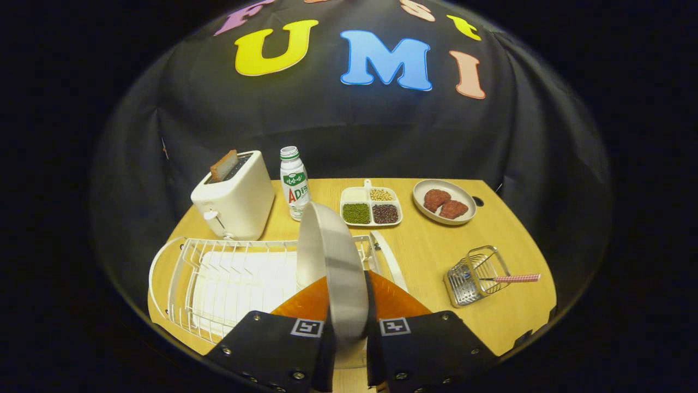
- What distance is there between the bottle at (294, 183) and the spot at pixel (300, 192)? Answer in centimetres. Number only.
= 2.9
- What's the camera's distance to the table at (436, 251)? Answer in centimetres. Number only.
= 34.6
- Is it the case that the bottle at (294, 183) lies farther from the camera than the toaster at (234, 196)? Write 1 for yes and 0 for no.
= 1
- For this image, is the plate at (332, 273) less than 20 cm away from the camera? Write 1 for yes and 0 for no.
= 1
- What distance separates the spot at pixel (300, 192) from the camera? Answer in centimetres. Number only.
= 36.6
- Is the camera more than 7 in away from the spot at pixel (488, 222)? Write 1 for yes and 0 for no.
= 1
